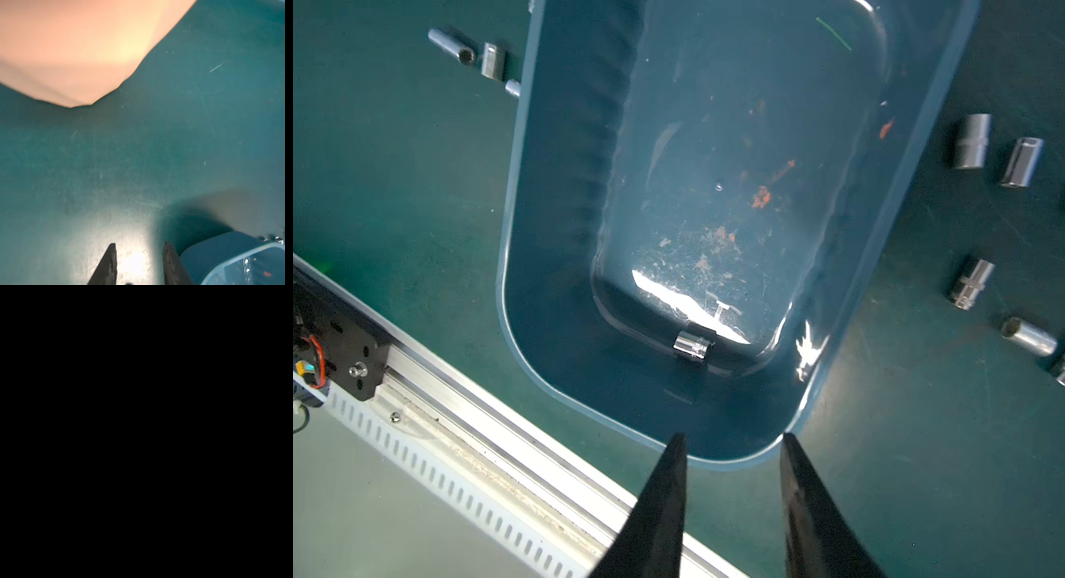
To reach the storage box at (558, 199), how far do I go left or right, up or down, forward or back (millimetres)? Format: JSON Count right and down and forward as positive. Answer: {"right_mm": -89, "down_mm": -47, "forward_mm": 108}
Determine whether the gripper is lined up with the socket at (691, 346) to a tolerance of 20 millimeters. Format: JSON Answer: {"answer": false}
Give me the depth of the socket at (691, 346). Use millimetres. Format: JSON Answer: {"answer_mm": 205}
